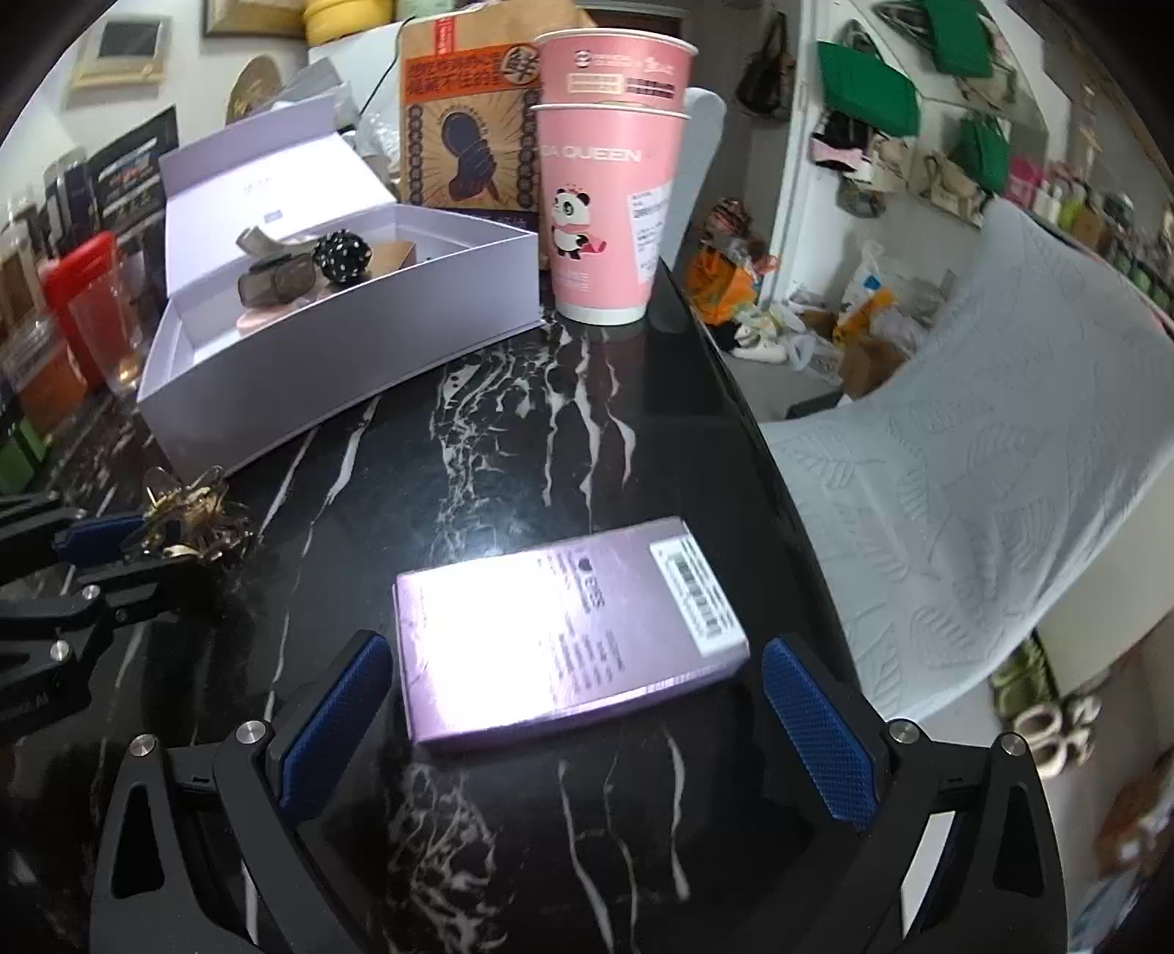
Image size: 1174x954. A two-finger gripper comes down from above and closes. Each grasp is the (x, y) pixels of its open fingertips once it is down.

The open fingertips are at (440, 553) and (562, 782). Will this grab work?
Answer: Yes

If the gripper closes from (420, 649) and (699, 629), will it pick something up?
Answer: No

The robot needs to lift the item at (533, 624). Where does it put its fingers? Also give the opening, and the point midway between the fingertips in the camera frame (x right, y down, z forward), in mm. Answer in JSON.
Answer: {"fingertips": [[537, 541], [602, 762]], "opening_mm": 73, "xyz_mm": [-4, 40, 124]}

